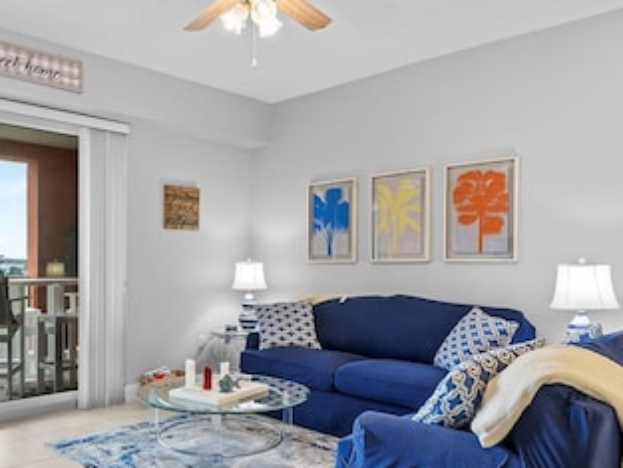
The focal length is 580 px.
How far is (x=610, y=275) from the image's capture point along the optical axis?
3.77 m

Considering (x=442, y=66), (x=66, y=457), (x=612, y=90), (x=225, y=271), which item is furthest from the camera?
(x=225, y=271)

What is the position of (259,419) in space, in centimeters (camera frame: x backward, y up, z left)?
(-429, -139, 40)

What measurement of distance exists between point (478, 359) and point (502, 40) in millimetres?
2984

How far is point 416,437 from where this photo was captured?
2092 mm

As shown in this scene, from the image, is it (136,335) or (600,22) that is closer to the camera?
(600,22)

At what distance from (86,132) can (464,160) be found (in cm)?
298

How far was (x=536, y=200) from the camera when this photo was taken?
4279 millimetres

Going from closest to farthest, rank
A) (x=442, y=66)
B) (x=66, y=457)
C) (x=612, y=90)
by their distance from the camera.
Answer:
1. (x=66, y=457)
2. (x=612, y=90)
3. (x=442, y=66)

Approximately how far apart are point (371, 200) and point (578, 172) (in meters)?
1.58

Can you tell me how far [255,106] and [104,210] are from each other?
1.85 m

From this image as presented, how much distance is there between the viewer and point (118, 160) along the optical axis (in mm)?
4765

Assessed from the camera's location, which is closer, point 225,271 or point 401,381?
point 401,381

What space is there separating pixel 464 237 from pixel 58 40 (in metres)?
3.30

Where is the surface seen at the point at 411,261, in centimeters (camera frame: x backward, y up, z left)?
(-483, -24, -77)

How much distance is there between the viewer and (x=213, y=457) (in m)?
3.40

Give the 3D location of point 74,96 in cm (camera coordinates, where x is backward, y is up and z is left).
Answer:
(-422, 102, 178)

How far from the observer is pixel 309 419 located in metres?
4.10

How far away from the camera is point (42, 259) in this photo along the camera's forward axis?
451cm

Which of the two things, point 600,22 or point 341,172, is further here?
point 341,172

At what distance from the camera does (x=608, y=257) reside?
3971mm

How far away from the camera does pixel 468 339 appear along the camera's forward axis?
3908 mm

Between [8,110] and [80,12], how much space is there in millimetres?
983
